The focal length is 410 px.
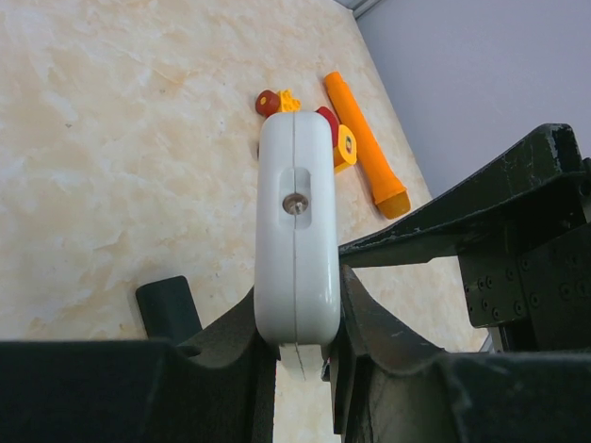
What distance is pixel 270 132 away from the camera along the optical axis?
0.297 feet

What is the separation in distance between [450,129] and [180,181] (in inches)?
24.98

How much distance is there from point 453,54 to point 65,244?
77.6 cm

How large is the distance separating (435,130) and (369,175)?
32.2 cm

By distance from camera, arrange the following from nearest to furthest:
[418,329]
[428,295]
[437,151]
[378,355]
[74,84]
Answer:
[378,355]
[74,84]
[418,329]
[428,295]
[437,151]

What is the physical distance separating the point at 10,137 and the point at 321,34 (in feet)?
1.775

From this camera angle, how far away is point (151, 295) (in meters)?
0.284

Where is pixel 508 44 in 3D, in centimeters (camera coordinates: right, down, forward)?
(39.1, -32.4, 72.7)

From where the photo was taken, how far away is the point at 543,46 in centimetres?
69.5

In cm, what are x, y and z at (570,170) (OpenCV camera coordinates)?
(9.1, -1.7, 13.0)

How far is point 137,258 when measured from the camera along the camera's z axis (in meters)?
0.295

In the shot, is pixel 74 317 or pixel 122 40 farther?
pixel 122 40

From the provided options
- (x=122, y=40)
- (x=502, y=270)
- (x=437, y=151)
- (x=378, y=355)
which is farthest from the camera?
(x=437, y=151)

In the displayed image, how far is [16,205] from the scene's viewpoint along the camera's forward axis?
0.820ft

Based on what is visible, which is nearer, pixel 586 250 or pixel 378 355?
pixel 378 355

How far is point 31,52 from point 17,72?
0.022m

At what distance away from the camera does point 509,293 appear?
174 millimetres

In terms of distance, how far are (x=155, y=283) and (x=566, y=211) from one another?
0.248 meters

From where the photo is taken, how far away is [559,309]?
0.476 ft

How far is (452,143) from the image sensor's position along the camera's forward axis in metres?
0.809

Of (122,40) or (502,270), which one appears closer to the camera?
(502,270)

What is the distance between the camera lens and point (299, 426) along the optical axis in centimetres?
34.7

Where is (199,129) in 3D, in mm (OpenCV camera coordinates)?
(-91, -87, 388)
